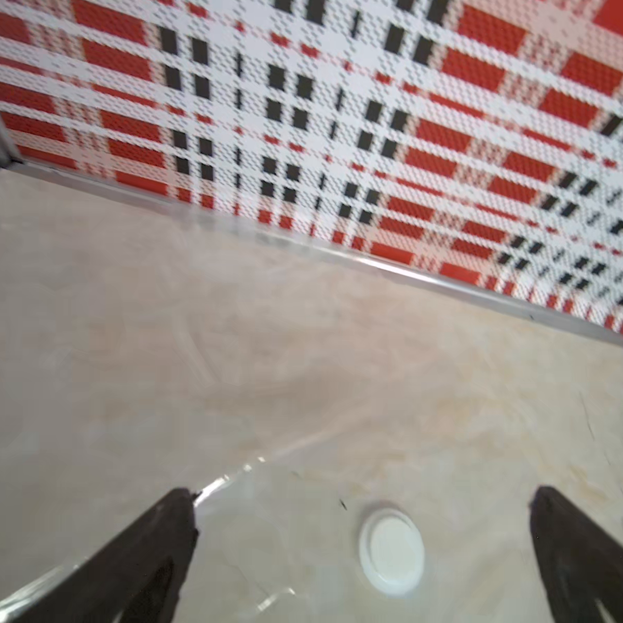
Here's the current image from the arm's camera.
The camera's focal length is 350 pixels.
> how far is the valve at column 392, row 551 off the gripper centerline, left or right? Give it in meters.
Right 0.027 meters.
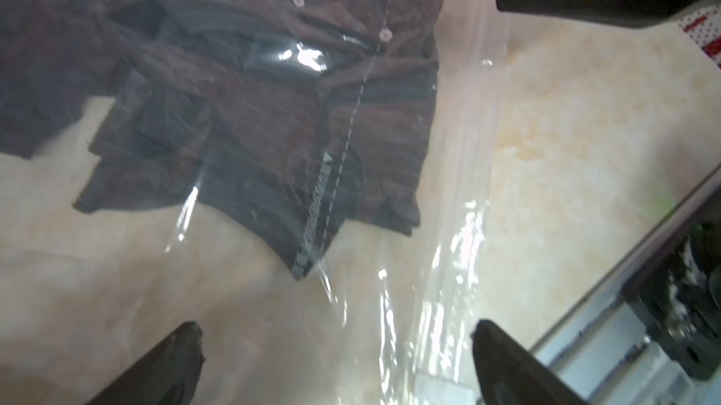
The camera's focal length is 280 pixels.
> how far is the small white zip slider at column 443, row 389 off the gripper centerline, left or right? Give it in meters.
Right 0.070 meters.
